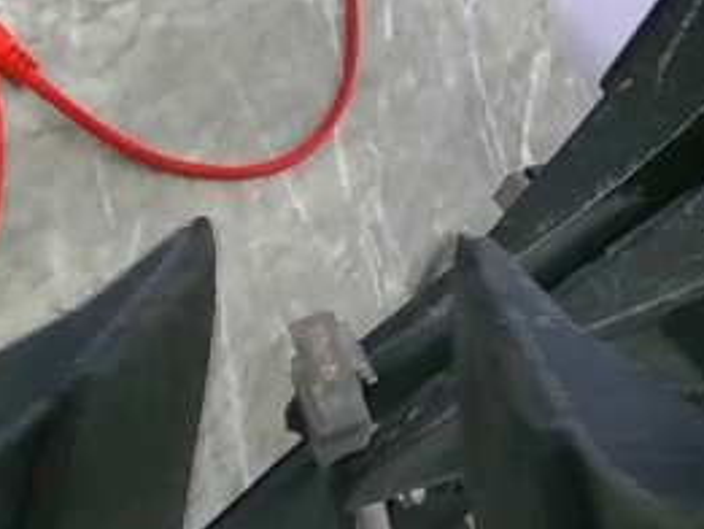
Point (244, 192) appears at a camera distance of 46.8 centimetres.
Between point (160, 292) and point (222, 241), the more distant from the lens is point (222, 241).
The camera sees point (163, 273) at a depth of 12.5 centimetres.
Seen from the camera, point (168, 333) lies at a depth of 11.5 centimetres.
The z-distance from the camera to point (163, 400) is 11.3 centimetres.
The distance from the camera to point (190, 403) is 13.0 centimetres.
